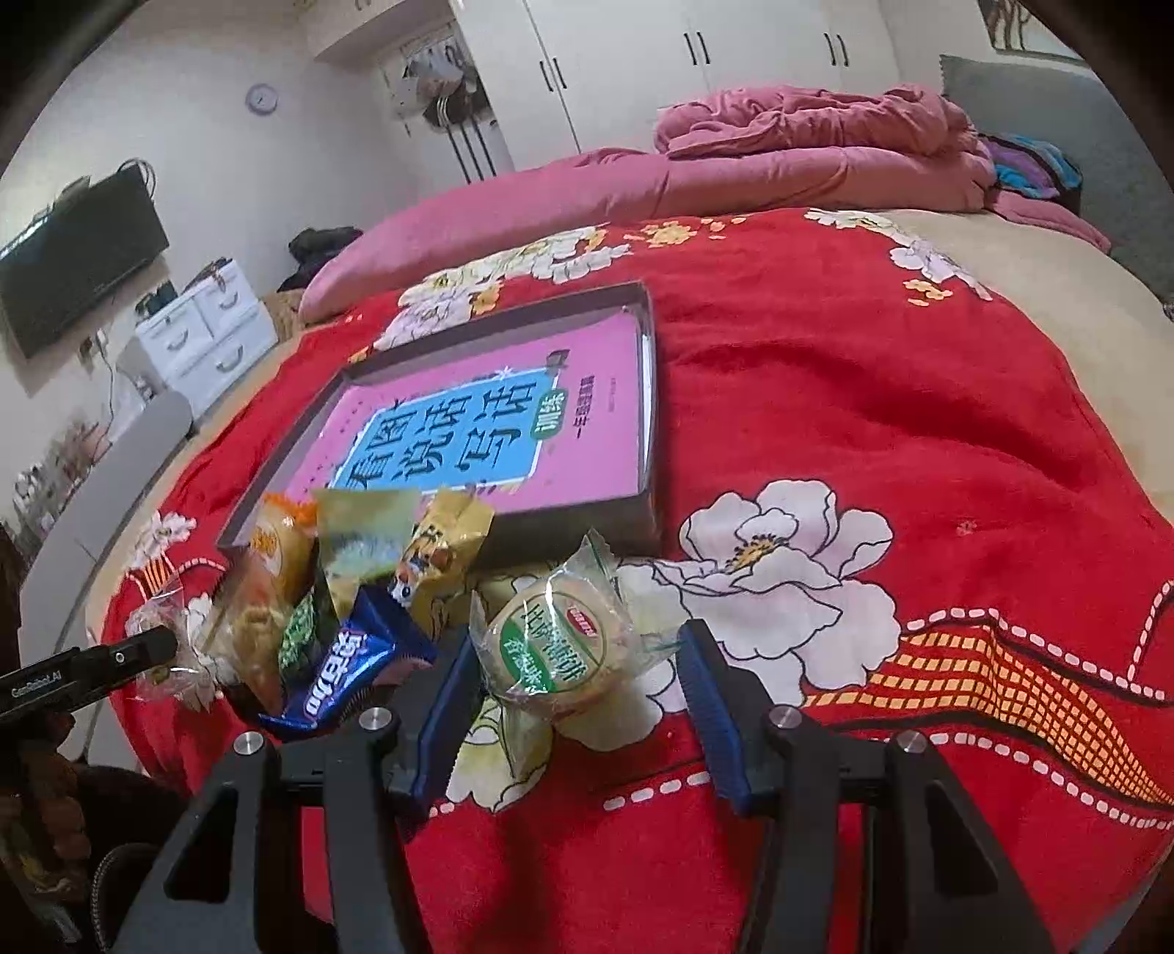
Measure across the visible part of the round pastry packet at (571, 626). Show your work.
Physical span ~ 4.1 cm
Endpoints: (485, 680), (621, 597)
Apparent span = sqrt((621 - 485)**2 + (680 - 597)**2) = 159 px
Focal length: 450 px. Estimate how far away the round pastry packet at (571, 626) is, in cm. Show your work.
Depth = focal length * physical span / apparent span = 450 * 4.1 / 159 = 11.6 cm
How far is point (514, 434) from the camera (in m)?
0.268
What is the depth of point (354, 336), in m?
0.540
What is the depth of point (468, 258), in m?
0.616
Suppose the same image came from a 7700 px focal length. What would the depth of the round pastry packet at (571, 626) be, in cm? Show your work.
Depth = focal length * physical span / apparent span = 7700 * 4.1 / 159 = 198.6 cm
